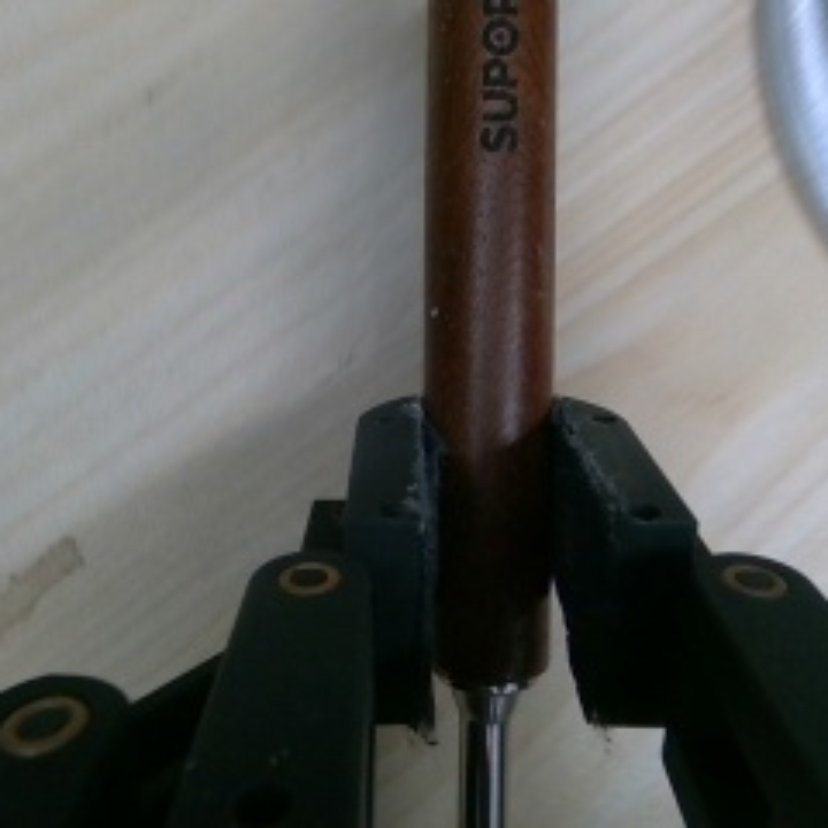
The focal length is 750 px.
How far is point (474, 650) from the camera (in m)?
0.089
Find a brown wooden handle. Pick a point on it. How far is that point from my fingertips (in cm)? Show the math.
Where the fingertips would meet: pixel (485, 464), depth ≈ 11.4 cm
Brown wooden handle: pixel (495, 36), depth ≈ 8.9 cm
Ahead = object depth - fingertip depth = 8.9 - 11.4 = -2.5 cm
Right of the fingertips ≈ -0.1 cm
Down from the fingertips ≈ -5.3 cm
Distance = √(ahead² + right² + down²) = √((-2.5)² + (-0.1)² + (-5.3)²) = 5.9 cm
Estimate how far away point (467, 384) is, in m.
0.090
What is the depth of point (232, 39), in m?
0.134
